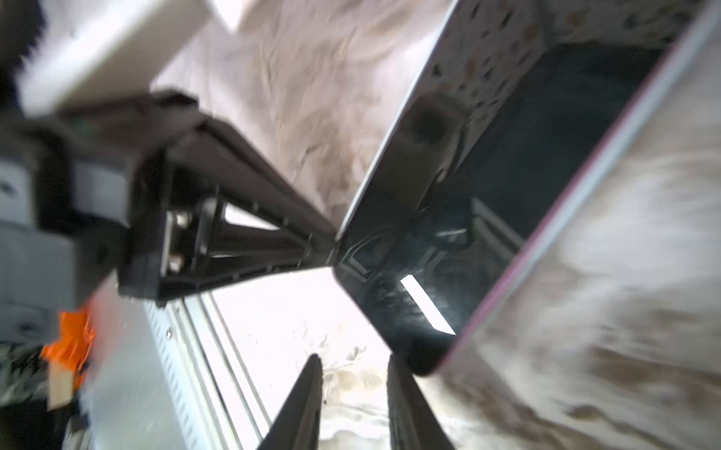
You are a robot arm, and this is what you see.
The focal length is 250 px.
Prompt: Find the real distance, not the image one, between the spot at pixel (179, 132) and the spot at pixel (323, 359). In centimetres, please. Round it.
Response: 13 cm

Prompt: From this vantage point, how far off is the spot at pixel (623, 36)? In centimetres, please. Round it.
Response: 8 cm

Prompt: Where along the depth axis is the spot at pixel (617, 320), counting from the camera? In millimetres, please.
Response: 80 mm

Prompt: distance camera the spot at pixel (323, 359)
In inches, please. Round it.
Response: 6 in

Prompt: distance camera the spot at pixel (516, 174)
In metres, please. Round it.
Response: 0.09 m

